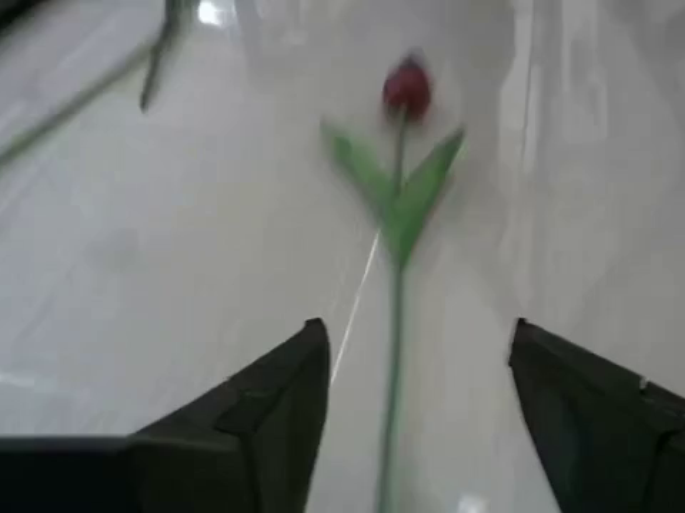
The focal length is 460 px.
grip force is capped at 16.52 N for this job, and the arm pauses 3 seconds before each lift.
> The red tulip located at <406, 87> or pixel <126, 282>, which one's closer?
pixel <126, 282>
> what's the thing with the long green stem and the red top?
a red tulip
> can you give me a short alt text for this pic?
a blurry view of a single red flower lying between two dark gripper fingers.
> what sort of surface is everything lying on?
a shiny, whitish surface
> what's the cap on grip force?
16.52 N
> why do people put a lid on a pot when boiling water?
it keeps the heat in so the water boils faster.
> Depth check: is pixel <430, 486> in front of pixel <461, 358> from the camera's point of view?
yes
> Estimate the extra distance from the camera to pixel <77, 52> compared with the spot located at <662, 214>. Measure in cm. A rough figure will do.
11 centimeters
